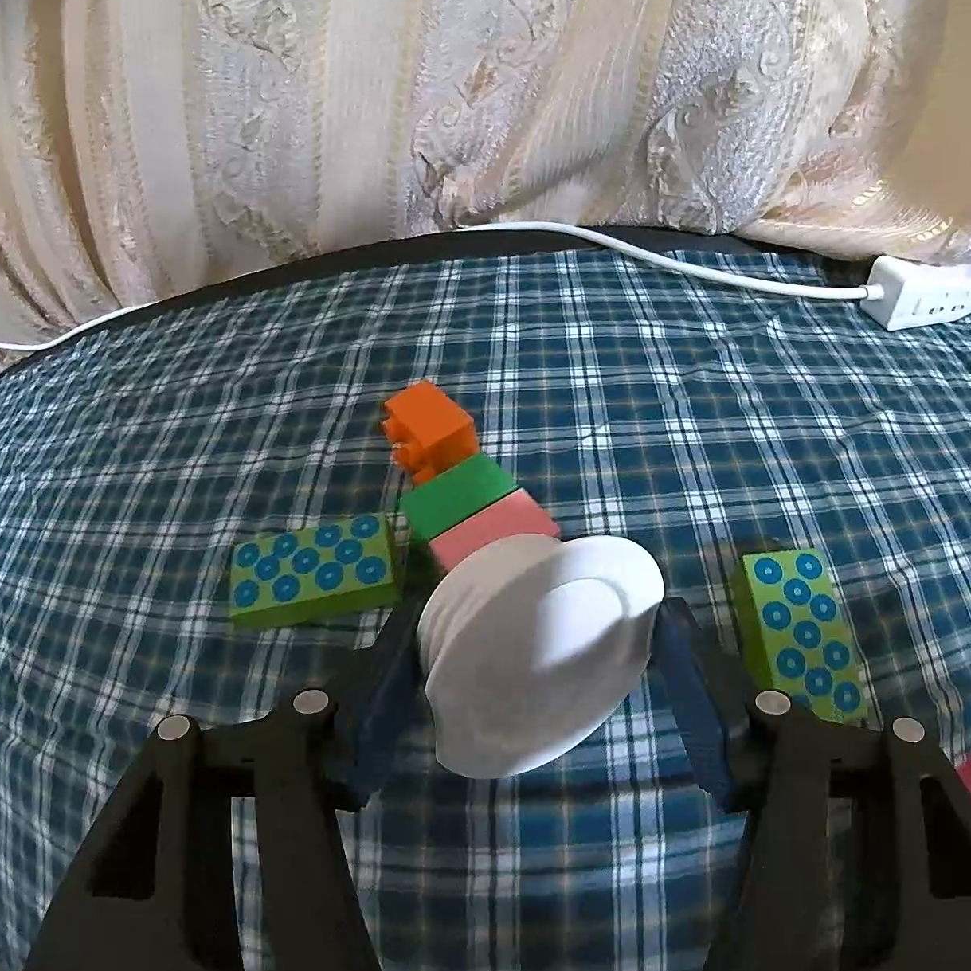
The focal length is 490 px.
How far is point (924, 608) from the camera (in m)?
0.140
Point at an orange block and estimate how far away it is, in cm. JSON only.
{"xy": [431, 432], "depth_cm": 16.4}
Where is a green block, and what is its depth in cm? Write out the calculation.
Pixel: (459, 495)
Opposite edges: (409, 521), (501, 468)
Apparent size = sqrt((501 - 409)^2 + (521 - 468)^2) = 106 px
Physical size ≈ 3.2 cm
Depth = focal length * physical size / apparent size = 490 * 3.2 / 106 = 14.8 cm
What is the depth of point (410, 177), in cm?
29.3
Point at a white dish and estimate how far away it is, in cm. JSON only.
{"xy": [538, 655], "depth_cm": 9.5}
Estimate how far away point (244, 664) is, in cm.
13.8
